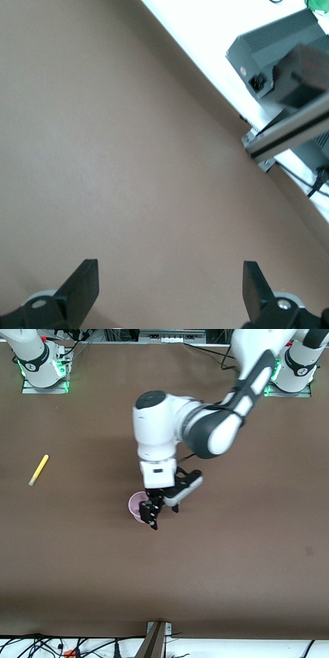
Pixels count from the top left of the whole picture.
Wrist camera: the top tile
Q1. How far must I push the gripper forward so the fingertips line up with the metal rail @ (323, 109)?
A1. Approximately 17cm

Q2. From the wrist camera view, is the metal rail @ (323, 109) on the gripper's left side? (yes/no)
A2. No

